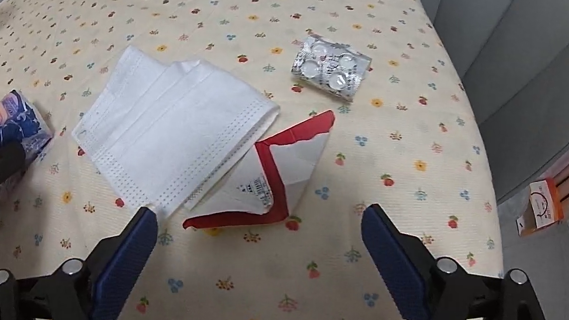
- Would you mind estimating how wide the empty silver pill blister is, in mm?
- 42 mm.
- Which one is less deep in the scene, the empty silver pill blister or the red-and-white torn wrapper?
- The red-and-white torn wrapper.
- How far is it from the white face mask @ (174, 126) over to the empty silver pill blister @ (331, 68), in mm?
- 95 mm.
